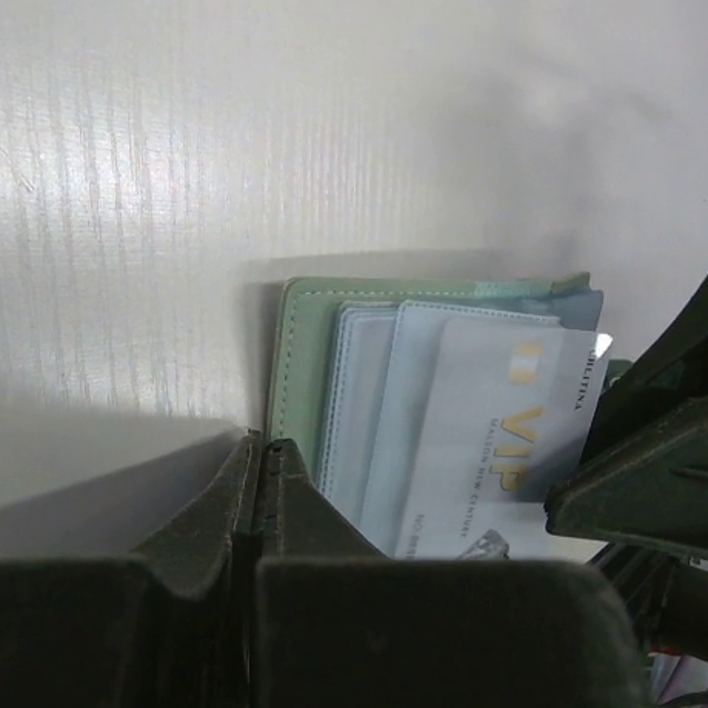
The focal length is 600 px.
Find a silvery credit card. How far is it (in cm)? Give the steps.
Location: (514, 388)
Opposite edges: (483, 537), (530, 325)
Size in pixels = sqrt((530 - 483)**2 + (537 - 325)**2) = 217 px
Real size ~ 6.3 cm
Distance = focal length * real size / size in pixels = 600 * 6.3 / 217 = 17.4 cm
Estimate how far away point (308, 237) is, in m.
0.16
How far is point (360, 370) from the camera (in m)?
0.15
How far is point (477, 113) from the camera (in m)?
0.21
